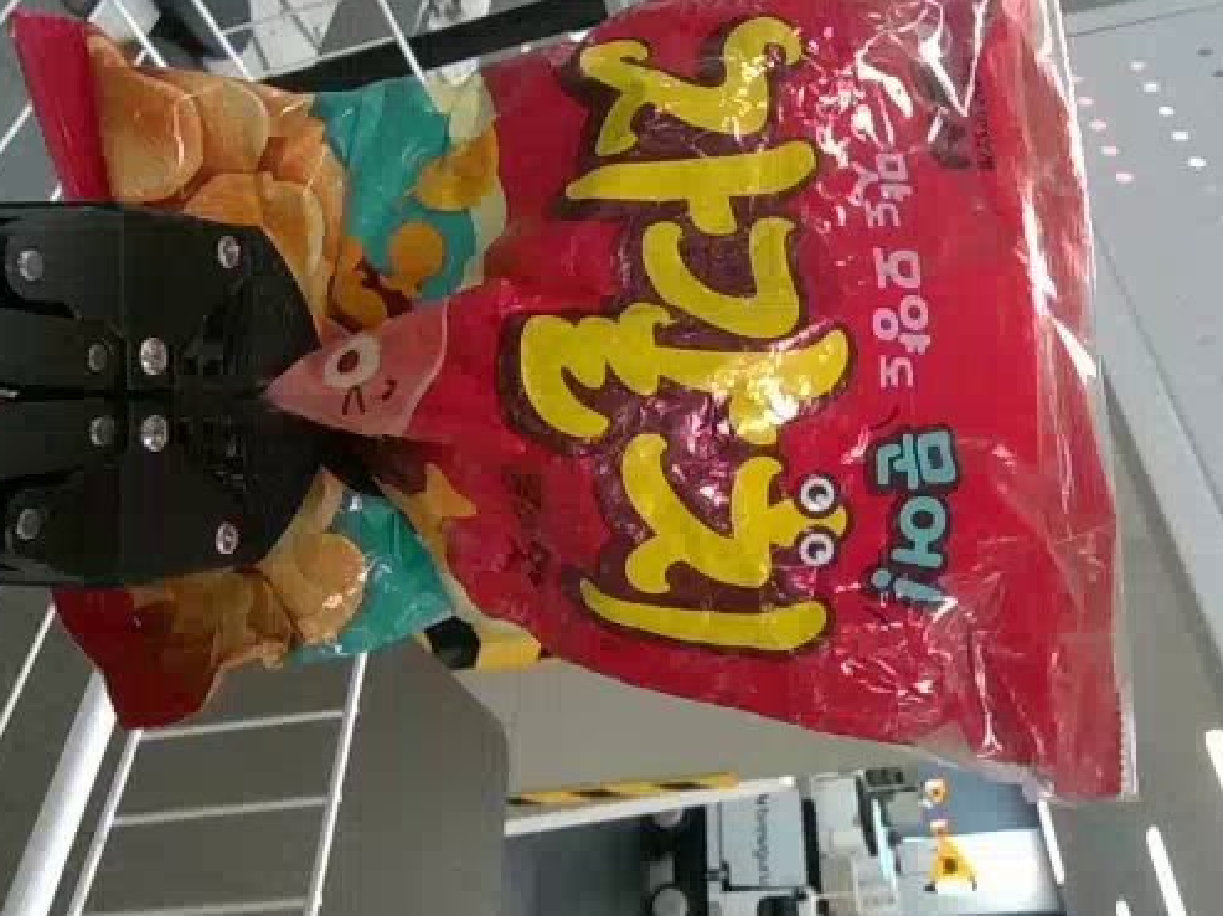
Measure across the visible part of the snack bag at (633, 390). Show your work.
Physical span: about 13.4 cm
Edges: (313, 419), (1089, 349)
Span in pixels = sqrt((1089 - 313)^2 + (419 - 349)^2) = 779 px
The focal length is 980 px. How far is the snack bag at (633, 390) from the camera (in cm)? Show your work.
Distance = focal length * physical span / span in pixels = 980 * 13.4 / 779 = 16.9 cm
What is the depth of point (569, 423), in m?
0.161
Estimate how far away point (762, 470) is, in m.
0.159
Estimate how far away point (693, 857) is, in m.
4.009
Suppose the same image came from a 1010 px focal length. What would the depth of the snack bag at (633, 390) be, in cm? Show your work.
Distance = focal length * physical span / span in pixels = 1010 * 13.4 / 779 = 17.4 cm
